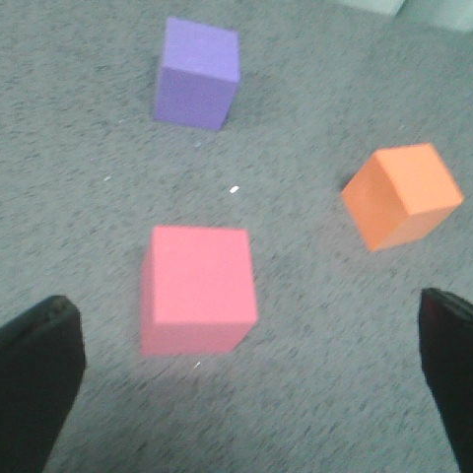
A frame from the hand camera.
> Along the viewing direction, how far away is the orange cube at 403,194?
About 0.369m
> I'm about to grab the purple cube at 197,74. How wide is it?
About 0.061m
> Who is nearer to the camera, the red-pink cube at 197,288 or the purple cube at 197,74?
The red-pink cube
